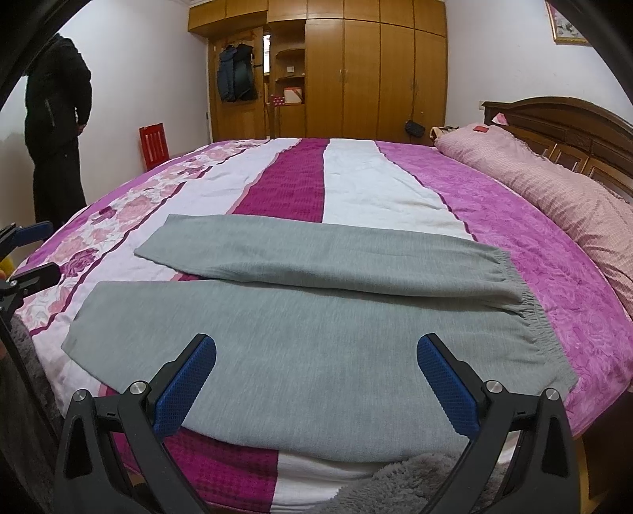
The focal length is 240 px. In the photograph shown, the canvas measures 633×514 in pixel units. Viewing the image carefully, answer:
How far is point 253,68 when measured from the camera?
2.306m

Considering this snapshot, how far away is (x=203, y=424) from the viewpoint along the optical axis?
14.3 cm

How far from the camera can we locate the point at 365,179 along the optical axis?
2.033ft

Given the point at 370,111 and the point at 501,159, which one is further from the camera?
the point at 370,111

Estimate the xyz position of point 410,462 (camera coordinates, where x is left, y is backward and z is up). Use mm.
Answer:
(-69, -126, -146)

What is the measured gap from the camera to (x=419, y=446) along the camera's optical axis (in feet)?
0.429

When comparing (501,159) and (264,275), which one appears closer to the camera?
(264,275)

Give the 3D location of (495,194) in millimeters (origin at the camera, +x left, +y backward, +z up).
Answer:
(-581, -613, 232)

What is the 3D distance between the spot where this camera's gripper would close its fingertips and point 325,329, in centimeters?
10.0

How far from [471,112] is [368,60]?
1.237m

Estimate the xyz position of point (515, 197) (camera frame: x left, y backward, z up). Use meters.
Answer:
(-0.675, -0.599, 0.234)

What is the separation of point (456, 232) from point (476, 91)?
2.235 meters

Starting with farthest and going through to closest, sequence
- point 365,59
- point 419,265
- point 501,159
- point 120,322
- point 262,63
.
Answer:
1. point 262,63
2. point 365,59
3. point 501,159
4. point 419,265
5. point 120,322

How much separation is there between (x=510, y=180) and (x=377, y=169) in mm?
544

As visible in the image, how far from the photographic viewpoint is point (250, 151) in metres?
0.982

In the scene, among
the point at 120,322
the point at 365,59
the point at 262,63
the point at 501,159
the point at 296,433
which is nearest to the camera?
the point at 296,433

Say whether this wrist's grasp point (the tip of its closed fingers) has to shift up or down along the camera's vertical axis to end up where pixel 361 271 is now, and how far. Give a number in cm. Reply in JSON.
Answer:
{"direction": "up", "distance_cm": 2.9}

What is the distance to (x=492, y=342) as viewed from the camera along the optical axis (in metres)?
0.201

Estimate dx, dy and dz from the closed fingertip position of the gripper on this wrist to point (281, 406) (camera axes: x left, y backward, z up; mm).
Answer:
(28, -33, -71)

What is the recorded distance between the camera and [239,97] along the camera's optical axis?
8.122ft

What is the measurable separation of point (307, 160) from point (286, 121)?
7.366 feet

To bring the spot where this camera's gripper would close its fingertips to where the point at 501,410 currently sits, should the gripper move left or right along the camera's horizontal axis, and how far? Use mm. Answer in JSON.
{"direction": "right", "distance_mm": 55}

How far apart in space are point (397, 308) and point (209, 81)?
379.6cm

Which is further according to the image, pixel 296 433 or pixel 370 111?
pixel 370 111

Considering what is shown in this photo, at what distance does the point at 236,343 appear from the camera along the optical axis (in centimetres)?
21.1

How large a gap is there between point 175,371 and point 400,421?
160 millimetres

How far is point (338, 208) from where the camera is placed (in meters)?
0.462
